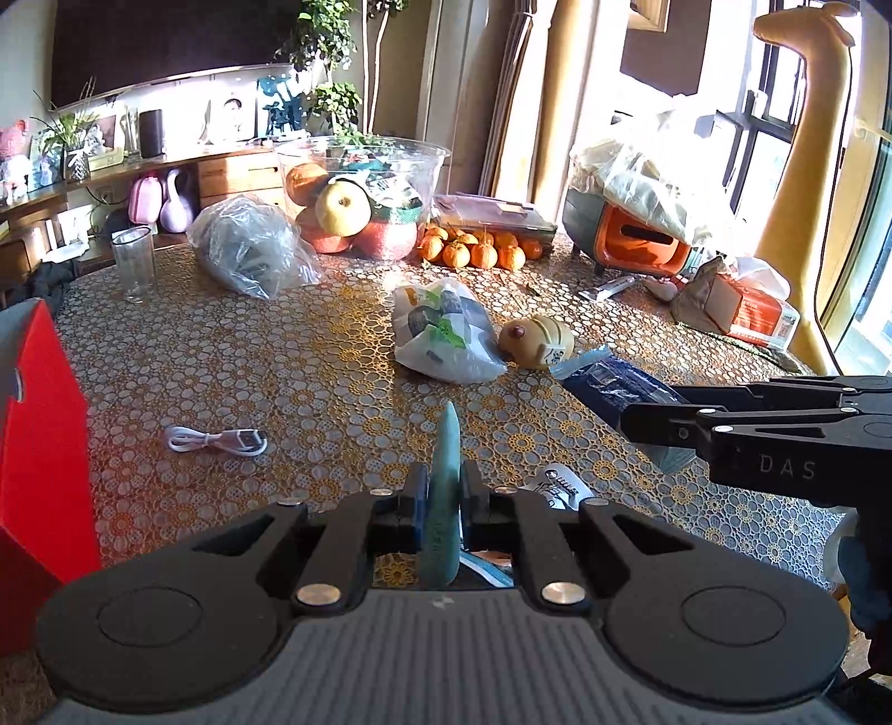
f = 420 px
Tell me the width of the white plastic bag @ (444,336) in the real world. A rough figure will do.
3 inches
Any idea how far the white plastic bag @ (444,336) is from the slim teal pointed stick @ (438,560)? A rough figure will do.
9 inches
